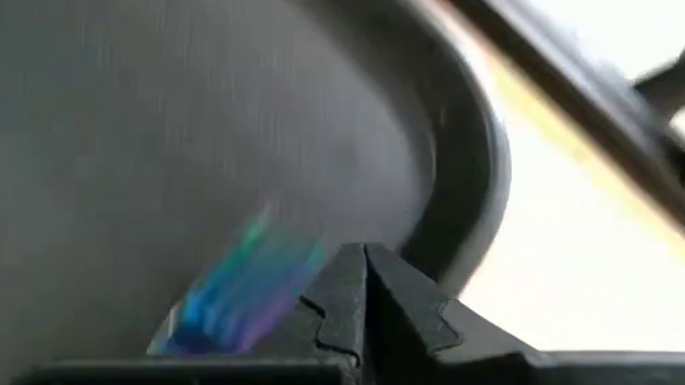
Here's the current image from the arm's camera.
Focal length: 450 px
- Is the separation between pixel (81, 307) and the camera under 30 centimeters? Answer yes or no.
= Yes.
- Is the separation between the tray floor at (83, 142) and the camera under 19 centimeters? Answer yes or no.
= Yes.
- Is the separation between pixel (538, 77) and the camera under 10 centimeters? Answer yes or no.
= No.
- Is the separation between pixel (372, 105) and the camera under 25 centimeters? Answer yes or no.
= Yes.
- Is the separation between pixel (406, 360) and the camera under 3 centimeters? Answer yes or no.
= No.
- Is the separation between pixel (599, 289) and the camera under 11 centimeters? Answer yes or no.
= No.
